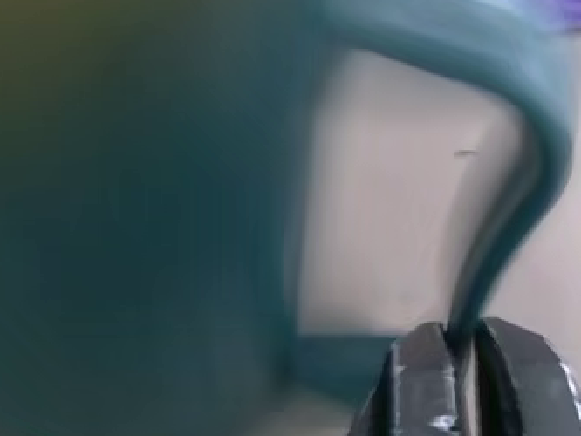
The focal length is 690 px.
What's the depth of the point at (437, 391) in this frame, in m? It's 0.071 m away.
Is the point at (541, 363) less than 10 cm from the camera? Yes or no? yes
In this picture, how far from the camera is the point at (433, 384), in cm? Depth: 7.2 cm.
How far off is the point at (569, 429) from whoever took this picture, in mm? I'd estimate 65 mm.
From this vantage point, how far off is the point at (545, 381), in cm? The point at (545, 381) sits about 7.1 cm away.
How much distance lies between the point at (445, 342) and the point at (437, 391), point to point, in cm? The distance is about 1.3 cm.
